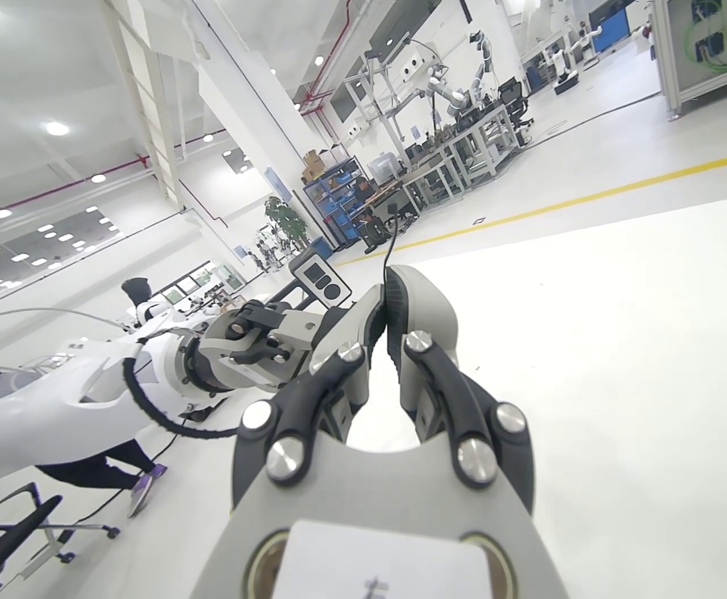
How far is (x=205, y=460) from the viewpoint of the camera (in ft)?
6.216

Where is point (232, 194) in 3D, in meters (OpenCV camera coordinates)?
(-4.074, -2.285, 6.702)

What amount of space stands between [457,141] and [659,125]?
220.8cm

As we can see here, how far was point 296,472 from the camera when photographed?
55 millimetres

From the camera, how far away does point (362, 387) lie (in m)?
0.087

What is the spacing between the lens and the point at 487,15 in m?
4.852

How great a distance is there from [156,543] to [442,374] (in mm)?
2467

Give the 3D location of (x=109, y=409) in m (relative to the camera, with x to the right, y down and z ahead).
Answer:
(-0.247, 0.116, 0.226)

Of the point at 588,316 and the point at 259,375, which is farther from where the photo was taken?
the point at 588,316

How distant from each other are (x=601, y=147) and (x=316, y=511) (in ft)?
11.757

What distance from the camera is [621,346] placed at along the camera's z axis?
0.977 ft

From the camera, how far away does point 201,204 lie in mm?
6412

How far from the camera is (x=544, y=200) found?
2.328 meters

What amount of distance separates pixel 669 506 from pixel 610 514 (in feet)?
0.131

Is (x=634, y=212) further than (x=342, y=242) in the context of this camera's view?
No

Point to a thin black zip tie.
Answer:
[391, 244]

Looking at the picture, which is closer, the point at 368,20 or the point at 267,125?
the point at 267,125

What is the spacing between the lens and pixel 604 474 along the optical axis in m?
0.221
